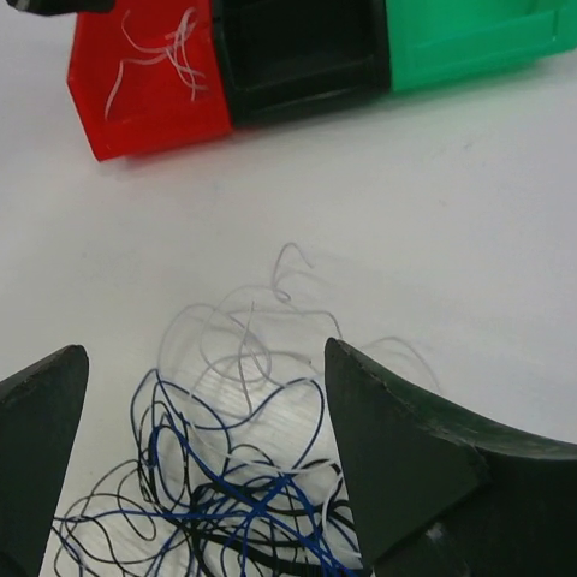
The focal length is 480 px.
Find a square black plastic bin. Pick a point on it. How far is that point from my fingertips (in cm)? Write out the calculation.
Where the fingertips would meet: pixel (204, 353), depth ≈ 14.9 cm
Square black plastic bin: pixel (295, 57), depth ≈ 41.6 cm
Ahead = object depth − fingertip depth = 41.6 − 14.9 = 26.7 cm
Right of the fingertips ≈ 7.0 cm
Down from the fingertips ≈ -22.6 cm
Distance = √(ahead² + right² + down²) = √(26.7² + 7.0² + (-22.6)²) = 35.7 cm
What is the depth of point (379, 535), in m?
0.099
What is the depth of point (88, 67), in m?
0.392
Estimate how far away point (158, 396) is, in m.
0.331
